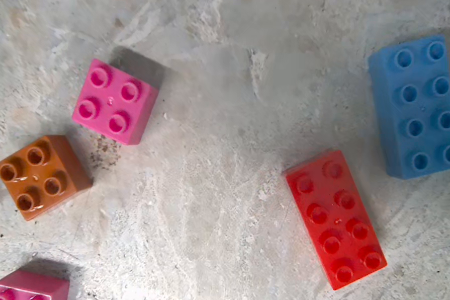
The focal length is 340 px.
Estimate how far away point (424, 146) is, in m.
0.172
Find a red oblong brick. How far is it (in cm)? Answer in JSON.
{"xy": [334, 218], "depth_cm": 17.6}
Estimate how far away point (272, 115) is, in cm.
18.9
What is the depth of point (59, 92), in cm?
18.6
